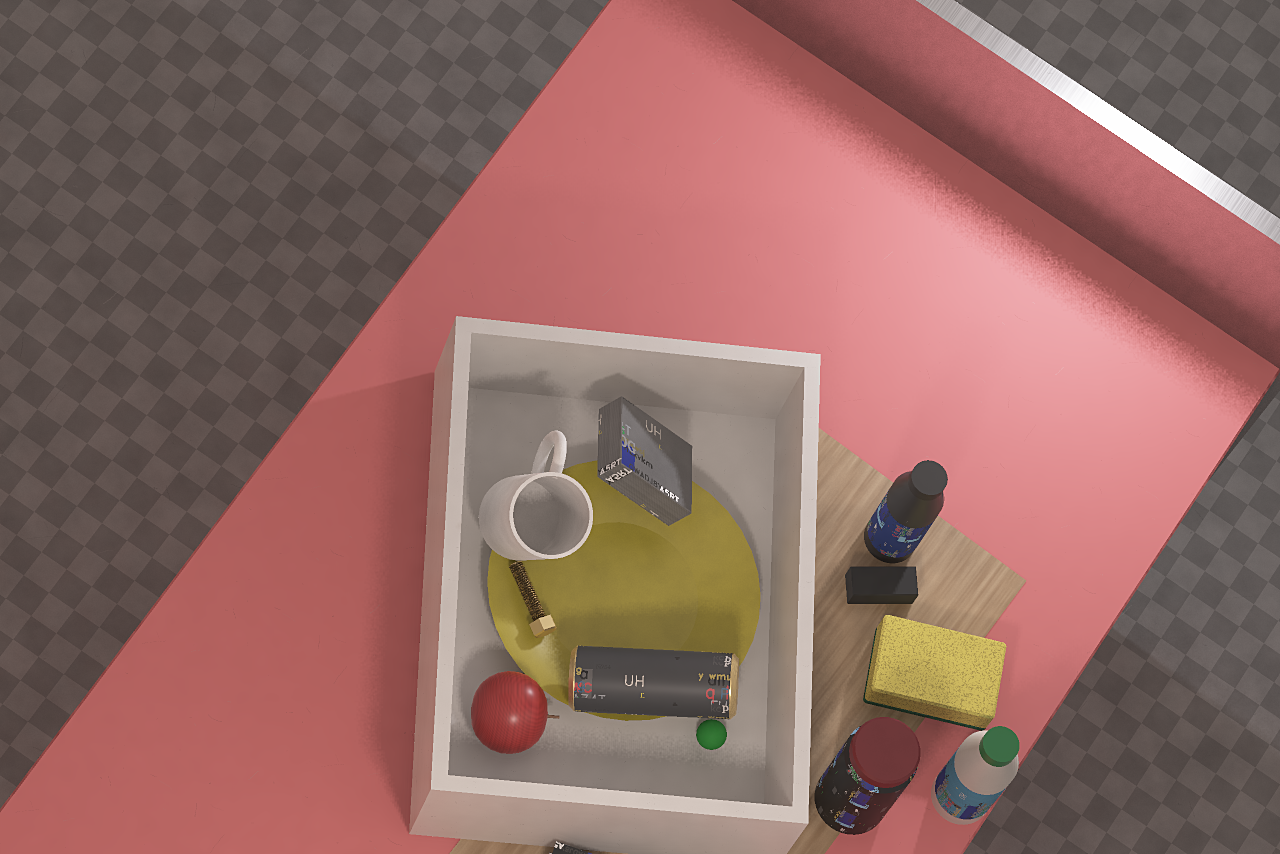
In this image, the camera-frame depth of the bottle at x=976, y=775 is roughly 4.2 metres.
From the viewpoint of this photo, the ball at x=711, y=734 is 4.3 metres away.
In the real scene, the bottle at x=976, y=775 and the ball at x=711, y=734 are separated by 0.2 metres, point to point.
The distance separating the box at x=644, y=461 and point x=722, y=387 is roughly 0.1 metres.
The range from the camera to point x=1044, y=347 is 4.5 metres.
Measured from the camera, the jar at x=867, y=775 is 4.2 metres away.
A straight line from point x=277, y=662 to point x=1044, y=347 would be 0.7 metres long.
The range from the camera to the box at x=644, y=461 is 4.3 metres.
